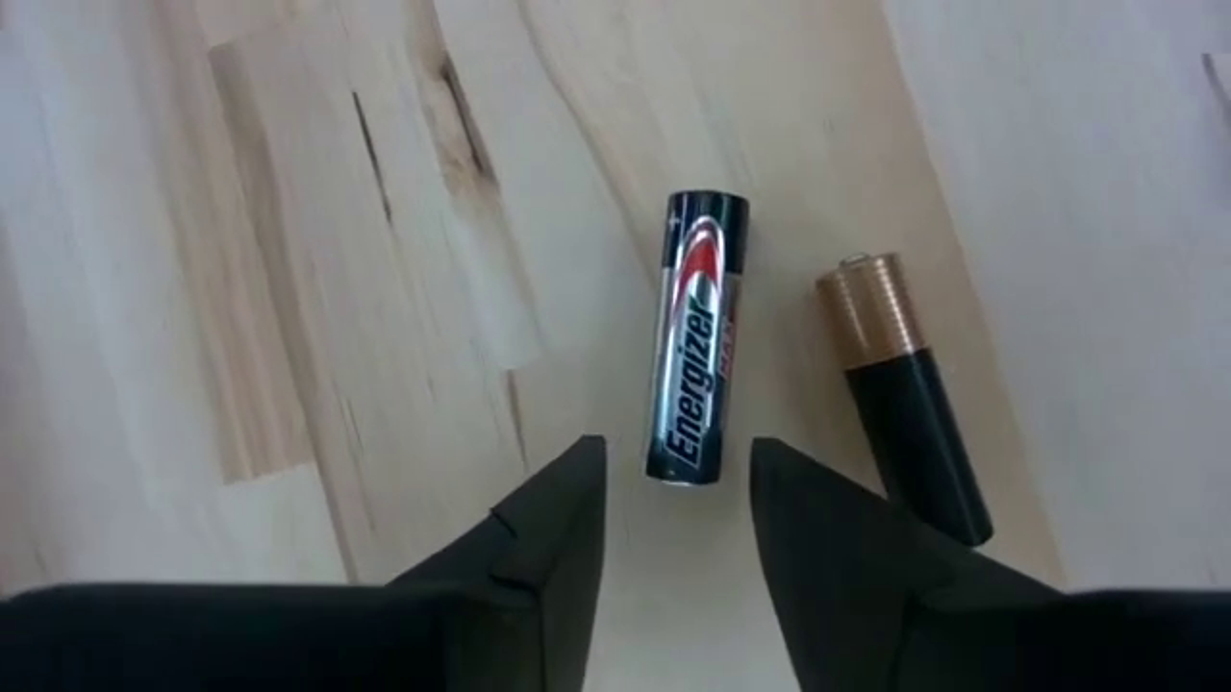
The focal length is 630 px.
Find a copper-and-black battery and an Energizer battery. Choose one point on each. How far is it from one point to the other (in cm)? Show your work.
Copper-and-black battery: pixel (887, 358), depth ≈ 10.0 cm
Energizer battery: pixel (706, 214), depth ≈ 10.3 cm
Difference across the image ≈ 3.7 cm
Depth difference = 10.3 − 10.0 = 0.3 cm
Total distance = √(difference across the image² + depth difference²) = √(3.7² + 0.3²) = 3.7 cm
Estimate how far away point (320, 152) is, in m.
0.128
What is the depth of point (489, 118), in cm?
12.2
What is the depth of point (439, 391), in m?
0.124
